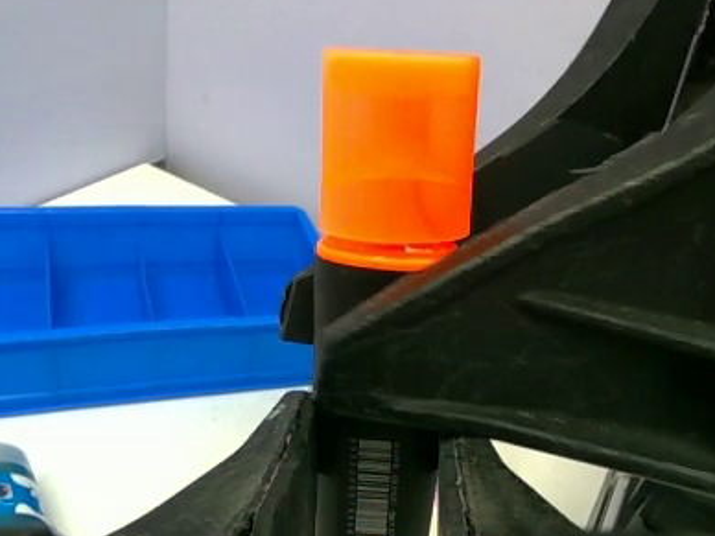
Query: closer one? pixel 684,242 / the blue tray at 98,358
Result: Pixel 684,242
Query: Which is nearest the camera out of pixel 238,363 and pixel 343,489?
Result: Pixel 343,489
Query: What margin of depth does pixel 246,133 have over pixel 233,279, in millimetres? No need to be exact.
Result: 230 millimeters
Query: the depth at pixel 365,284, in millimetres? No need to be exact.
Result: 126 millimeters
